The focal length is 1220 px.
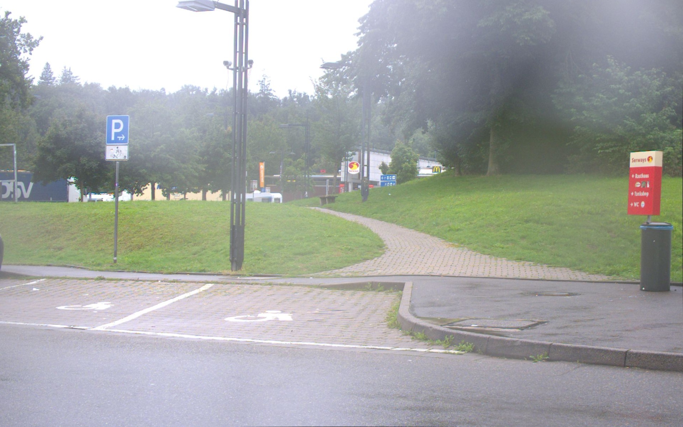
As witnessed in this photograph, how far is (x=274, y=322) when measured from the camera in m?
15.3

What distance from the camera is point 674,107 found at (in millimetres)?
44017

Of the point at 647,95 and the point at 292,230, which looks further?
the point at 647,95

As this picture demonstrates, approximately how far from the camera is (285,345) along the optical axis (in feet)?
42.8

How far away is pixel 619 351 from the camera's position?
1097 cm

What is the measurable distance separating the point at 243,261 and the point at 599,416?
15.1m

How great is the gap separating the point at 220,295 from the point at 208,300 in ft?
1.68

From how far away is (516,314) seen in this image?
14.6 meters

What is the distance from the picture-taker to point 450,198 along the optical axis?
3997 cm

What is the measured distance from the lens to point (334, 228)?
2762cm

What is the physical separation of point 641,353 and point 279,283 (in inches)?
403

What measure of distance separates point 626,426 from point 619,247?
19.4 metres

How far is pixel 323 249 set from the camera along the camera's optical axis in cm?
2508

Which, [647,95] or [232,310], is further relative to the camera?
[647,95]

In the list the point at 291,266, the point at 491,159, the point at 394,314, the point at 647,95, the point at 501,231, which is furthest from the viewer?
the point at 491,159

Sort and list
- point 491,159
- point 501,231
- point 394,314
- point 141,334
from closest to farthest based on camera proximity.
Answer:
1. point 141,334
2. point 394,314
3. point 501,231
4. point 491,159

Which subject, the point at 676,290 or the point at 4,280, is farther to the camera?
the point at 4,280

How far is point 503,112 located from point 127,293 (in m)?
27.2

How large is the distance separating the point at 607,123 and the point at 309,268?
20.7m

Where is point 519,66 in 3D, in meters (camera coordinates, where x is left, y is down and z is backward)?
(-6.46, -5.09, -43.79)

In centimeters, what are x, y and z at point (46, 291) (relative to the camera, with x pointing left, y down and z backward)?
(490, 136, -2039)

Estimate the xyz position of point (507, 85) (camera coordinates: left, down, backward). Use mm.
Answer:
(-6401, -4674, -46352)

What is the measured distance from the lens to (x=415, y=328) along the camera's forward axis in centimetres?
1370
